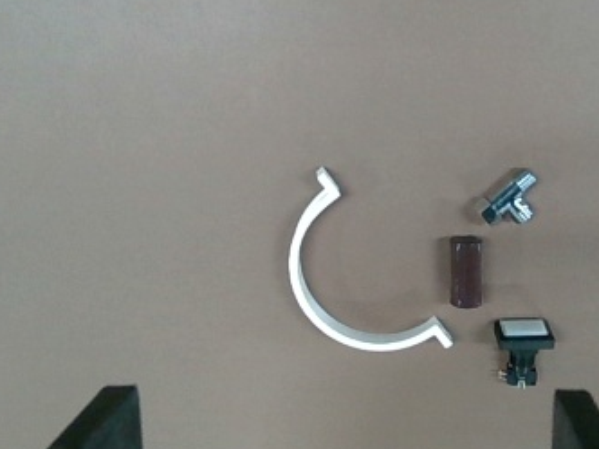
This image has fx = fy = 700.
If you stretched a string from the spot at pixel (379, 377) straight to the spot at pixel (17, 377), how long would it be? Say it as you would aloud. -> thirteen inches
Estimate how far from the lens the spot at pixel (17, 377) is. Say it as you would aloud. -> twenty-eight inches
At what distance from the camera does the spot at pixel (414, 130) appear? Say it as you would aloud. -> twenty-four inches
Find out if the spot at pixel (4, 237) is farther than 49 inches from the camera -> nope
whats closer to the camera the spot at pixel (370, 399) or the spot at pixel (576, 49) -> the spot at pixel (576, 49)
Based on this photo, what's the distance between the spot at pixel (289, 199) and the spot at pixel (414, 130)? Say it as you would aloud. -> five inches
